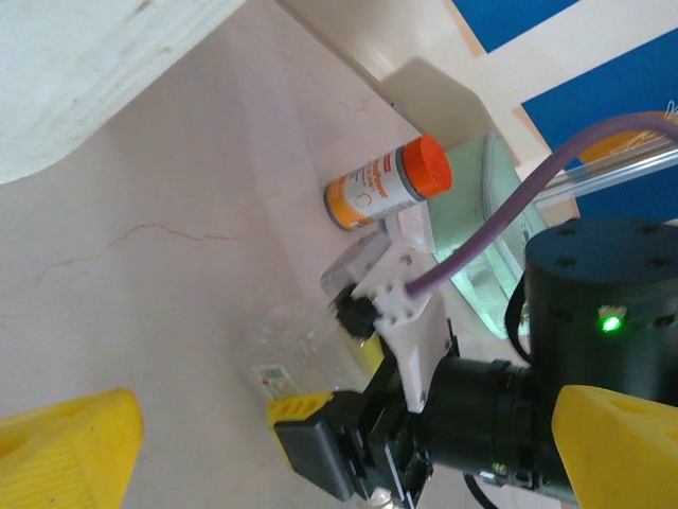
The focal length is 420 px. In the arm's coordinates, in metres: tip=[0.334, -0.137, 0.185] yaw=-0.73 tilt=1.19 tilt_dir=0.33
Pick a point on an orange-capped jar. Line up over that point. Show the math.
Orange-capped jar: at (413, 174)
Spot straight below the gripper: (63, 443)
Error right in the image ≈ 0.167 m
Error up in the image ≈ 0.203 m
Image right, in the arm's axes = (cos(yaw), sin(yaw)) = (cos(-0.73), sin(-0.73)) = (0.745, -0.667)
Image up, in the arm's axes = (-sin(yaw), cos(yaw)) = (0.667, 0.745)
Move = error right · image right + error up · image up = 0.167 · (0.745, -0.667) + 0.203 · (0.667, 0.745) = (0.260, 0.040) m
Goal = tip + move = (0.334, -0.137) + (0.260, 0.040) = (0.594, -0.097) m
Length of the move = √(0.260² + 0.040²) = 0.263 m
Lined up before the move (within 0.02 m)? 0.263 ≥ 0.02, so no
